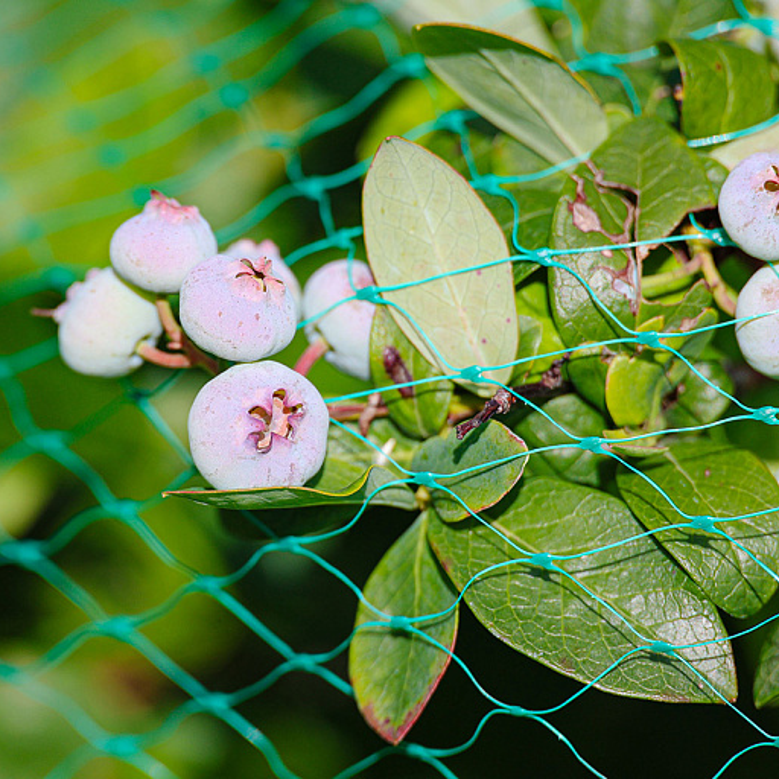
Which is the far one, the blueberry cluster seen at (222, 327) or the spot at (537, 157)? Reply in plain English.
My answer is the spot at (537, 157).

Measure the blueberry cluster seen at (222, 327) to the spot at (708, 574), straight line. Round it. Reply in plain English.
Around 2 inches.

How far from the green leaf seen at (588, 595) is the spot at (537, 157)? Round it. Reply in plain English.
Somewhere around 2 inches.

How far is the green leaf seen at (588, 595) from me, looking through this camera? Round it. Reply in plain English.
That's 4 inches.

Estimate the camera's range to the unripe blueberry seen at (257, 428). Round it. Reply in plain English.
Somewhere near 4 inches.

